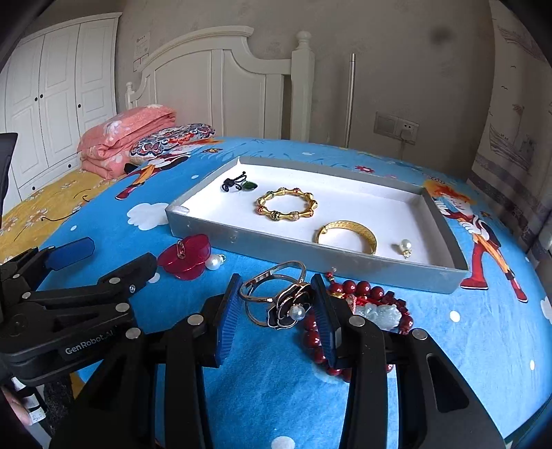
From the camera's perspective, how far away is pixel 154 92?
105.7cm

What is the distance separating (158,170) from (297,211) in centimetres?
31.0

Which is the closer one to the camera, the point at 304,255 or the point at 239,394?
the point at 239,394

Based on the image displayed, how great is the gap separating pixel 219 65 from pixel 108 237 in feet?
3.298

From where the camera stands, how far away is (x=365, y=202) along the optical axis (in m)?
0.271

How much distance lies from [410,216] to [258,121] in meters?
0.831

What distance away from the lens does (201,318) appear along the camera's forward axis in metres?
0.074

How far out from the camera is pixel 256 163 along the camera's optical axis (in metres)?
0.320

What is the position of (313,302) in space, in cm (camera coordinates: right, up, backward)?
(1.8, -3.8, -10.3)

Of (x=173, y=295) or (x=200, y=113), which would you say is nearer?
(x=173, y=295)

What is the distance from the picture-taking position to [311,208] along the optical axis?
0.245m

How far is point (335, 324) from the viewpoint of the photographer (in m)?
0.072

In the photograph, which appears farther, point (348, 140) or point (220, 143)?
point (348, 140)

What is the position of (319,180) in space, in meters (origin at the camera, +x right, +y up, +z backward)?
(0.061, 0.069, -0.301)

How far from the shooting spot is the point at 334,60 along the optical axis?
629mm

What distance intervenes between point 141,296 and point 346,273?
0.574 ft

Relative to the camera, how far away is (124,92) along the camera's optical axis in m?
1.264

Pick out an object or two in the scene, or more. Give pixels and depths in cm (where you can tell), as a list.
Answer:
- flower brooch [288, 307]: 10.2 cm
- red bead bracelet [362, 290]
